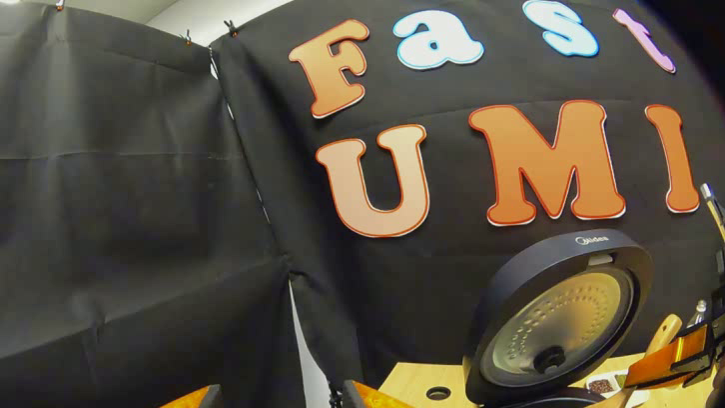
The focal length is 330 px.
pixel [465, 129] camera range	76.0 cm.
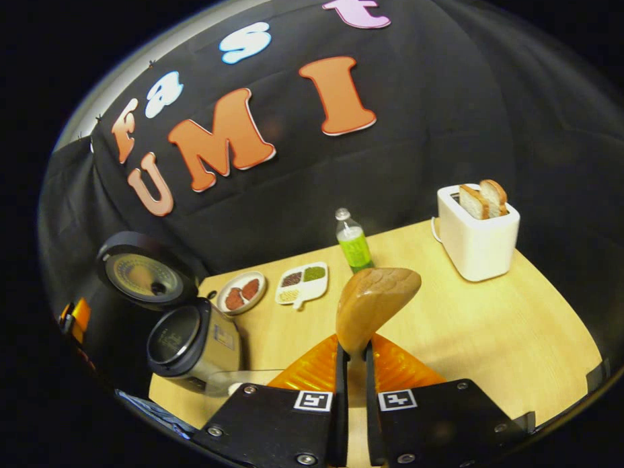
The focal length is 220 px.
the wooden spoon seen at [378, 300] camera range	8.6 cm.
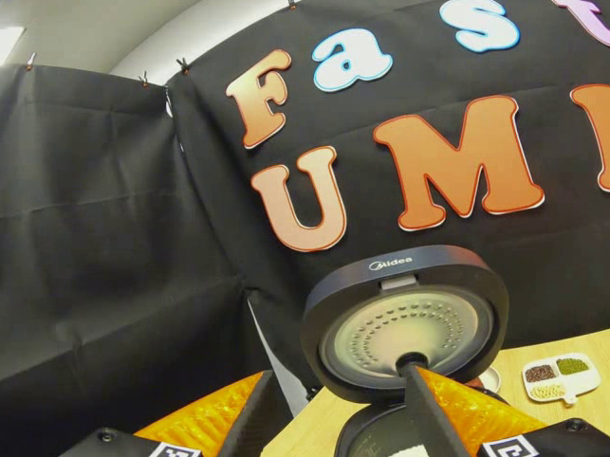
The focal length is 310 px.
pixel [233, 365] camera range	96.9 cm.
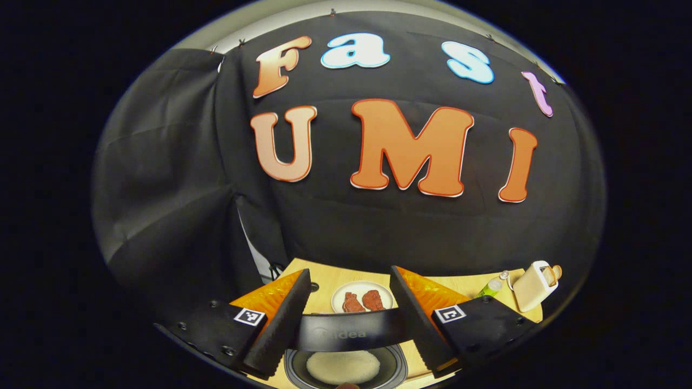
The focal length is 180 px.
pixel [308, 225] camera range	71.3 cm.
